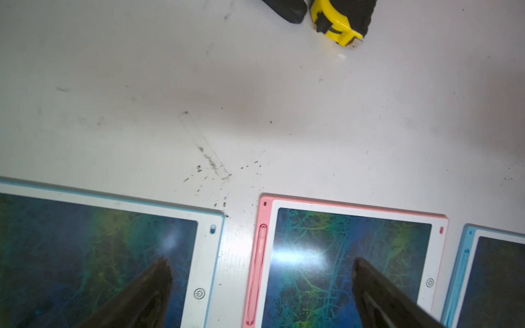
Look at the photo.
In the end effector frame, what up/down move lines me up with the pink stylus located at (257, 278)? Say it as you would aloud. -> down: fourteen centimetres
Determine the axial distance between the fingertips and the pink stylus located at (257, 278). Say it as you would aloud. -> nine centimetres
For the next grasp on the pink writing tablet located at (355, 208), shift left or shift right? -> right
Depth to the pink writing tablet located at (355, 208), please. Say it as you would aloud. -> twenty-five centimetres
